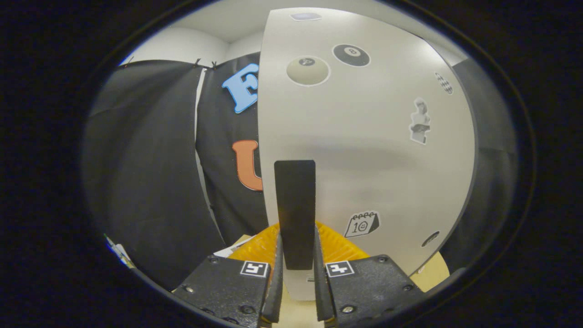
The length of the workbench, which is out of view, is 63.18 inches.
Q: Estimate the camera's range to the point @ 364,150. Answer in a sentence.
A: The depth is 156mm.
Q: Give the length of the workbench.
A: The workbench is 63.18 inches long.
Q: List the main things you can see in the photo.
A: White panel with stickers, black curtains, colored letters, gripper
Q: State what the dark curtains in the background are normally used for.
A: Blocking light or view
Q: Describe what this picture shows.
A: A fisheye view shows a black gripper in front of a white panel with stickers, with dark curtains and colored letters behind it.
